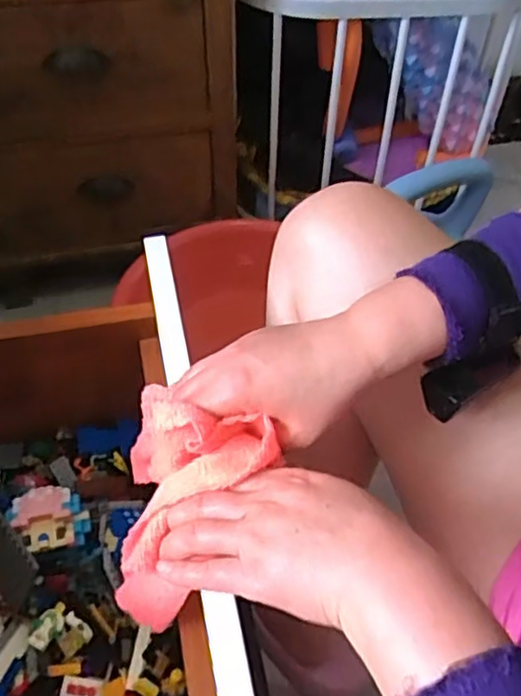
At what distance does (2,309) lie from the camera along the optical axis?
104.8cm

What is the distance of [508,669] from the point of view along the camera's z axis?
0.902 feet

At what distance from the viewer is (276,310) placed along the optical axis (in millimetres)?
576

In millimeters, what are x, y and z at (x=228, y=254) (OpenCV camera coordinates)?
(-49, -144, 1026)

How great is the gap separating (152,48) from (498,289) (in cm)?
58.6

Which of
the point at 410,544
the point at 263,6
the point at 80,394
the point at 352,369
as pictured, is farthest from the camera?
the point at 263,6

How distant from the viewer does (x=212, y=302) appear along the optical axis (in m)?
1.05

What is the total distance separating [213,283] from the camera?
1038 millimetres

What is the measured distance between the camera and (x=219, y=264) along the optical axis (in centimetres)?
102.7

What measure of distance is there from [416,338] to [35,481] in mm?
439

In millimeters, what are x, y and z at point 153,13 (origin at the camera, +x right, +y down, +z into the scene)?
(-124, -386, 759)

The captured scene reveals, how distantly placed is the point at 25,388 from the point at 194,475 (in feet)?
1.08

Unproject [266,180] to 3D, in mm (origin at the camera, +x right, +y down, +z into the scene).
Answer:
(10, -264, 1041)

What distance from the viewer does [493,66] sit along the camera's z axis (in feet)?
3.08

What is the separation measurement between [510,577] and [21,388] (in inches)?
18.54

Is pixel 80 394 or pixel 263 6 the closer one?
pixel 80 394

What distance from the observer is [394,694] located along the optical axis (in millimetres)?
291

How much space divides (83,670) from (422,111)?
0.85 m

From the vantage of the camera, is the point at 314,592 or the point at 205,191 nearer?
the point at 314,592

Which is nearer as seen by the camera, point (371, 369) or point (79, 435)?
point (371, 369)

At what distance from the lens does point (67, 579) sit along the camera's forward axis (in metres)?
0.60

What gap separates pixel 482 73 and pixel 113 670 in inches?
34.70

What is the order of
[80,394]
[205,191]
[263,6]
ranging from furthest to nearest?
[205,191] → [263,6] → [80,394]
